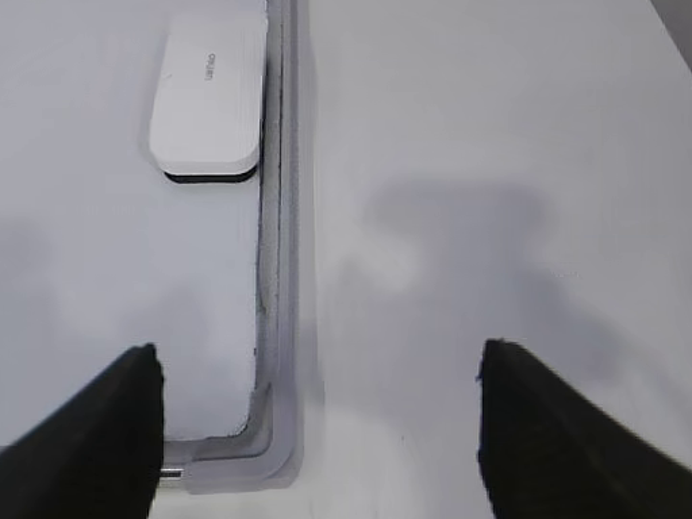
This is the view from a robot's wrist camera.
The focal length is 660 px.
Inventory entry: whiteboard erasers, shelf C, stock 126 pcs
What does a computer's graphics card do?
Renders images for display
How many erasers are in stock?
There are 126 pcs in stock.
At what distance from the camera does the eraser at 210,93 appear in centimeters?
37.5 centimetres
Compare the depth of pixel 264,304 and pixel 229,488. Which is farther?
pixel 264,304
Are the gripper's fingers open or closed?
Open, holding nothing
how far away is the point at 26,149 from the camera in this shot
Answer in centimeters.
38.4 centimetres
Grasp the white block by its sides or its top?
Sides
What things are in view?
A white block with a dark base, a grey-framed white board, a white surface and two black gripper fingers.
